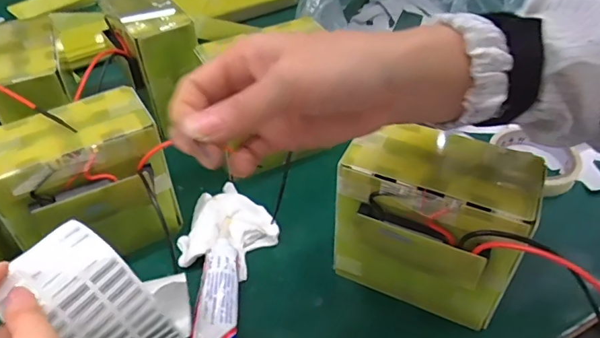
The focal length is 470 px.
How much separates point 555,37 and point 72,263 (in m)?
0.311

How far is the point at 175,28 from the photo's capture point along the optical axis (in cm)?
51.6

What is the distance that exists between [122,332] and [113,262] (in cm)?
4.7

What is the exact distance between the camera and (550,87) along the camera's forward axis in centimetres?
26.5

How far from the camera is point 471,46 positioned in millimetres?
242

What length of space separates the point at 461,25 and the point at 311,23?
12.08 inches

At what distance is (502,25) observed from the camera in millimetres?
252

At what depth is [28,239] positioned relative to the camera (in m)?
0.389

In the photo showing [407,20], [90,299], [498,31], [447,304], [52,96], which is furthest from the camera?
[407,20]

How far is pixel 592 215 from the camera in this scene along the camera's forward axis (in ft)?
1.679

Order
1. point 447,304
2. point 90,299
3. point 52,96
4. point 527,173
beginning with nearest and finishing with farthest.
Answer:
point 90,299 → point 527,173 → point 447,304 → point 52,96

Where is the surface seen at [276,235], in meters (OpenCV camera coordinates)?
(-0.024, 0.067, 0.475)

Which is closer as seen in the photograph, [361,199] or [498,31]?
[498,31]

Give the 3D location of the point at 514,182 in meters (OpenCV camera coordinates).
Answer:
(0.153, 0.009, 0.344)

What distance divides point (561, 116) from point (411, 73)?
0.109 metres

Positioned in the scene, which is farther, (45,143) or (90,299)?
(45,143)

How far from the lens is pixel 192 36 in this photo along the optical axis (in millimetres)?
533

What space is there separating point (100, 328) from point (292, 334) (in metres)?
0.168

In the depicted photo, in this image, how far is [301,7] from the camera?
601 mm

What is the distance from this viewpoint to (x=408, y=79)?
22.7 centimetres

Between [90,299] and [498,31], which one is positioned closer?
[498,31]

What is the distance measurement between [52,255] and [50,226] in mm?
117

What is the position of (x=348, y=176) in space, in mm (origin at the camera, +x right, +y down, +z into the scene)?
(36, 6, 361)
